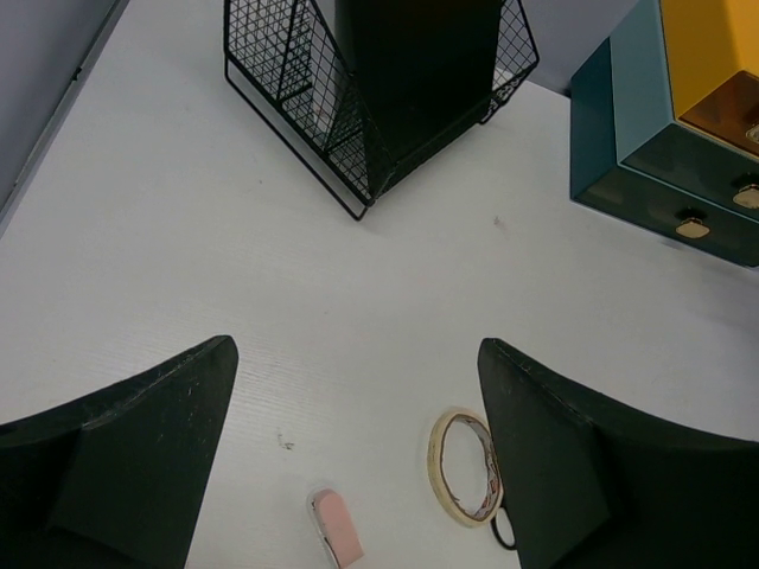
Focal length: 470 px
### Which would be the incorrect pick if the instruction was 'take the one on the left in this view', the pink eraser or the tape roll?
the tape roll

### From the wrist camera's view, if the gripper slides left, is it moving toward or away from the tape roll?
away from

